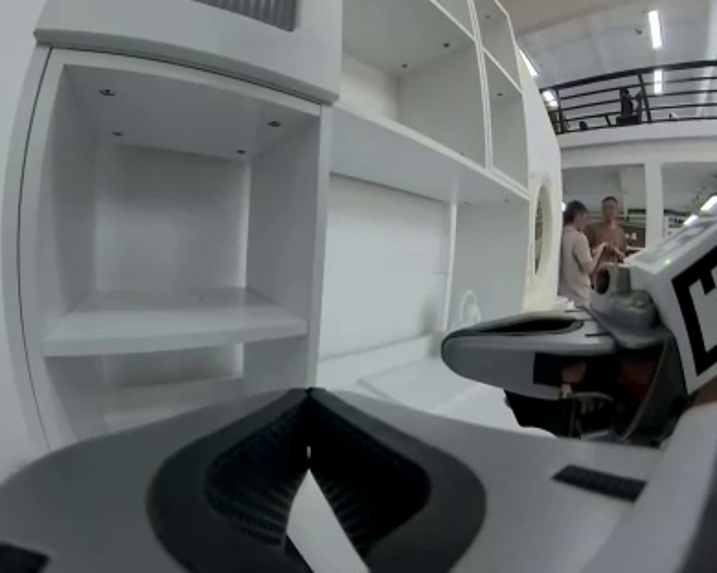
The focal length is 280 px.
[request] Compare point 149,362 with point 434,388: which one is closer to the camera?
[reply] point 149,362
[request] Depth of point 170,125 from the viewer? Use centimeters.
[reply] roughly 25.3 cm
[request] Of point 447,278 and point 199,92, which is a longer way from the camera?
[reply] point 447,278
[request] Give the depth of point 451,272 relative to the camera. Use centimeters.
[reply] roughly 93.9 cm
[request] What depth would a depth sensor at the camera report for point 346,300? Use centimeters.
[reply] roughly 66.8 cm
